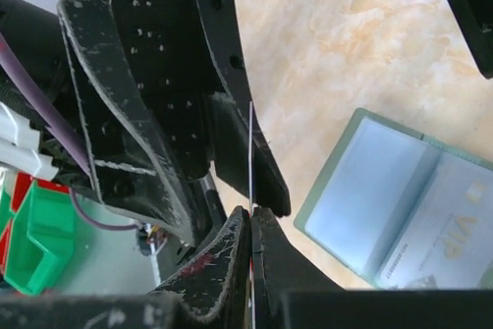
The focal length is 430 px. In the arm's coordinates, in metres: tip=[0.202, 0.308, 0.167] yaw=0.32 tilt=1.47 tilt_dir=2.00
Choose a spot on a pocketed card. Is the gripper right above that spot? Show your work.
Pocketed card: at (472, 212)
Where the gripper would land: (459, 289)
Offset right in the picture ~ 0.023 m
Offset up in the picture ~ 0.037 m
Picture right, in the arm's axes = (cos(yaw), sin(yaw)) = (cos(0.32), sin(0.32)) = (0.949, 0.315)
Picture up, in the arm's axes = (-sin(yaw), cos(yaw)) = (-0.315, 0.949)
Move = offset right * picture right + offset up * picture up = 0.023 * (0.949, 0.315) + 0.037 * (-0.315, 0.949) = (0.010, 0.042) m
New position = tip + move = (0.202, 0.308) + (0.010, 0.042) = (0.212, 0.350) m
Length of the move = sqrt(0.010**2 + 0.042**2) = 0.043 m
Lined up (within 0.02 m)? 0.043 >= 0.02, so no
